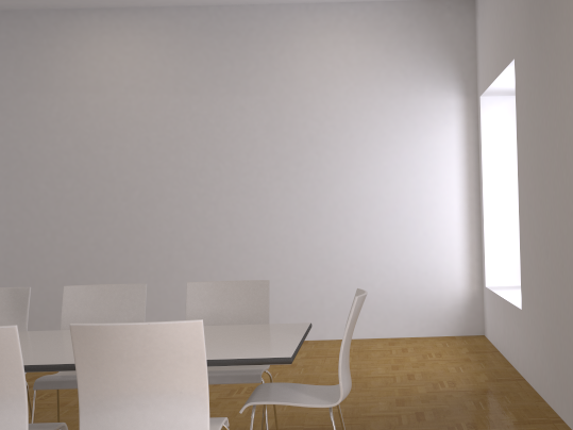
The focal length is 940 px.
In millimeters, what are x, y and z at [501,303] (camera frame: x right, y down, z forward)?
(1914, 794, 8275)

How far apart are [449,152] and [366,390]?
3560 mm

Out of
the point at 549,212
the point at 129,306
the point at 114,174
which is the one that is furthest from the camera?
the point at 114,174

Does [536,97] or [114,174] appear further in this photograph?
[114,174]

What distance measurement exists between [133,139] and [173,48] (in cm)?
104

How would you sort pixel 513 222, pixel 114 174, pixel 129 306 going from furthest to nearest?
pixel 114 174 > pixel 513 222 > pixel 129 306

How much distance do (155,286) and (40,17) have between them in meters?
3.03

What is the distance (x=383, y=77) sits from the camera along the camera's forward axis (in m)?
9.74

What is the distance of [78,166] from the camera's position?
10.0m

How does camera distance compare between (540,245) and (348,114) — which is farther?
(348,114)

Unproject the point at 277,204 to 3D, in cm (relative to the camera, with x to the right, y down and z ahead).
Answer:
(-8, -11, 984)

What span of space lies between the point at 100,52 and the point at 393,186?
11.0 feet

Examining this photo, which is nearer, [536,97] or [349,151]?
[536,97]

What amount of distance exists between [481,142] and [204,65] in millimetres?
2967

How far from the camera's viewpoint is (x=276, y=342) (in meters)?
4.28

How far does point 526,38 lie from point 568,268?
196cm

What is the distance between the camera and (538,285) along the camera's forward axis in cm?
634

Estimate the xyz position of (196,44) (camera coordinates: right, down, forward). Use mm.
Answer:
(-927, -1771, 9926)

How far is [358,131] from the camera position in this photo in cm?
977

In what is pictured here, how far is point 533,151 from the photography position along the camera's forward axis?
6395 mm

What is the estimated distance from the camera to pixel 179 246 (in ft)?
32.6

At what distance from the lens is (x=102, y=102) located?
10.0 meters

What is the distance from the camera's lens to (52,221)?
33.0ft
